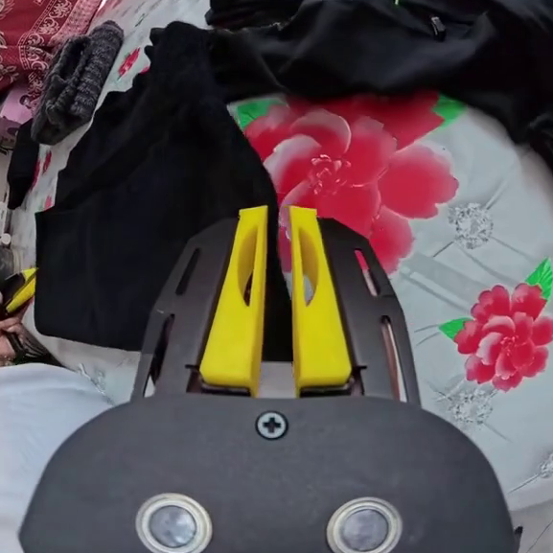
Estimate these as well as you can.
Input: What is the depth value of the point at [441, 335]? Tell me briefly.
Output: Around 20.6 centimeters.
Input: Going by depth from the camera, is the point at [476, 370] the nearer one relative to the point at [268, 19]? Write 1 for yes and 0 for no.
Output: 1
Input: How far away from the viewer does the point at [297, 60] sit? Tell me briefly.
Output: About 20.2 centimeters.
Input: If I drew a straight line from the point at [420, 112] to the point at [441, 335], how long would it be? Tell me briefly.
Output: About 20.2 centimeters.
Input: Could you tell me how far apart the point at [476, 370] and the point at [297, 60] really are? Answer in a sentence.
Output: They're about 32.4 centimeters apart.
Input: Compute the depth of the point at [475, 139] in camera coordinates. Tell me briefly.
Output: Around 18.1 centimeters.
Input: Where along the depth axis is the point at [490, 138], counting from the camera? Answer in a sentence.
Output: I'd estimate 17.4 centimeters.
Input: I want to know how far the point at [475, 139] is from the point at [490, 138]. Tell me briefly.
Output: Roughly 1.4 centimeters.
